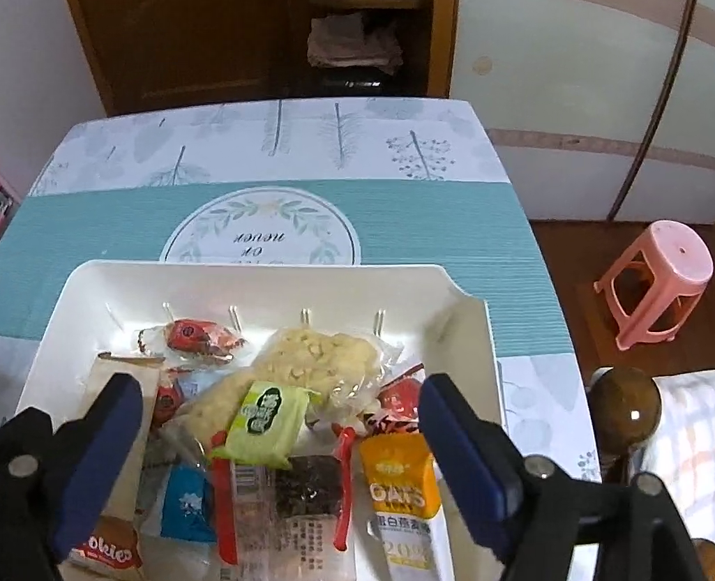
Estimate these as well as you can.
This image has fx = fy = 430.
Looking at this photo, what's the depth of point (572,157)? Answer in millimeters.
1170 millimeters
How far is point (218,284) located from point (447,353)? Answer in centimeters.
18.8 centimeters
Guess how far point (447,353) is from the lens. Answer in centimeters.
33.8 centimeters
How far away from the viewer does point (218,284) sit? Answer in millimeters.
311 millimeters
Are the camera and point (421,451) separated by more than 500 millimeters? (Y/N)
N
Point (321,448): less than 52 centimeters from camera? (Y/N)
Y
